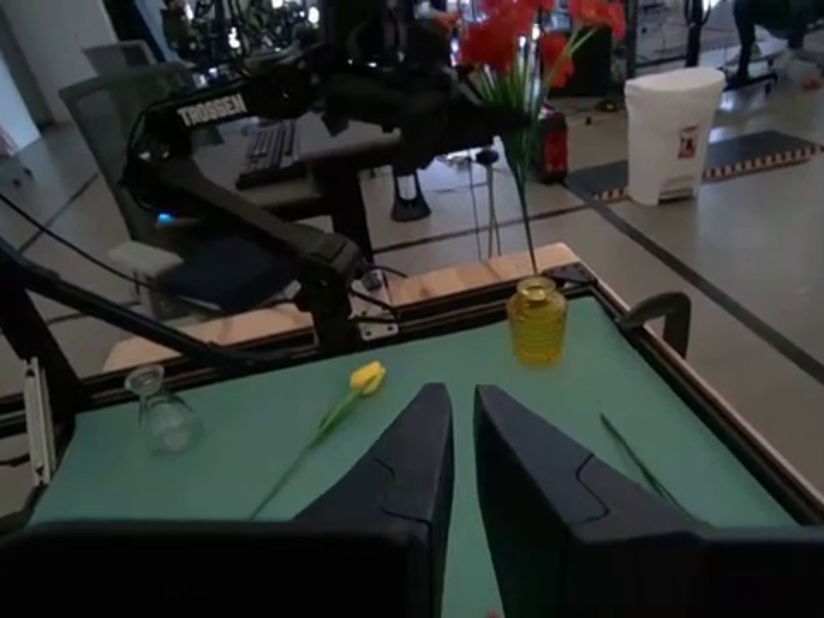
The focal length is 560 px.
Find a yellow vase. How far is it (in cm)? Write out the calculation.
Position in the image: (534, 308)
Endpoints: (537, 277), (537, 364)
Size in the image = 364 - 277 = 87 px
Physical size ~ 10.8 cm
Distance from the camera = focal length * physical size / size in the image = 560 * 10.8 / 87 = 69.5 cm
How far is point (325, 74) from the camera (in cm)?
55.9
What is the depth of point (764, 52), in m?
4.615
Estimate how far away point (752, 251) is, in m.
2.515
